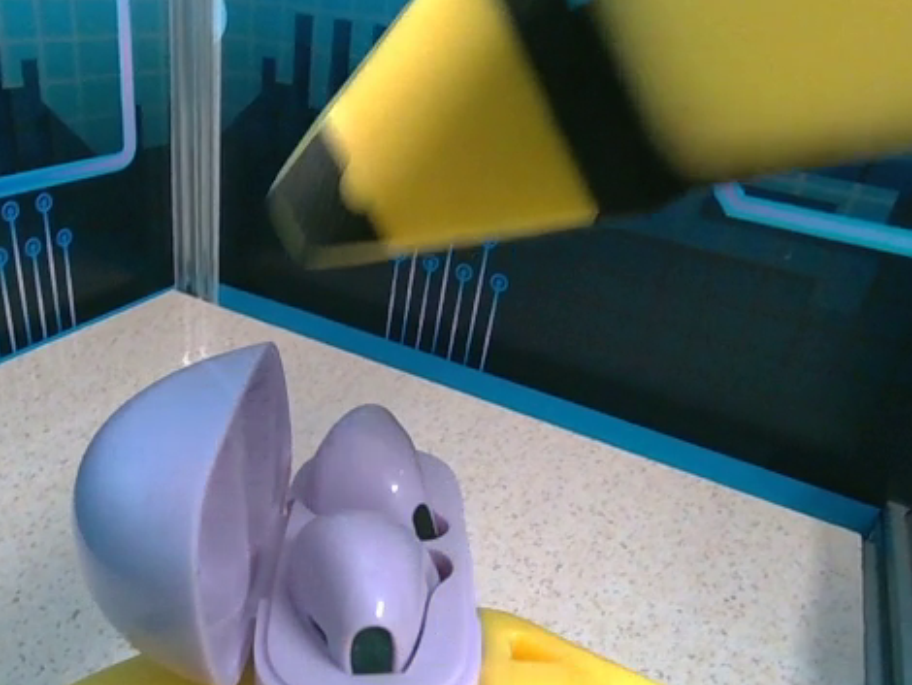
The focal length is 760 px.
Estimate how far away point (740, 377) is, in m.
0.643
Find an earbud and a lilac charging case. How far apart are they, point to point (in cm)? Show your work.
Earbud: at (363, 577), depth ≈ 6.1 cm
Lilac charging case: at (191, 509), depth ≈ 5.9 cm
Offset across the image ≈ 1.5 cm
Depth offset = 6.1 - 5.9 = 0.2 cm
Straight-line distance = √(offset across the image² + depth offset²) = √(1.5² + 0.2²) = 1.5 cm
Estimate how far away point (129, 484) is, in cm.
6.1
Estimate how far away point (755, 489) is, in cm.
63.7
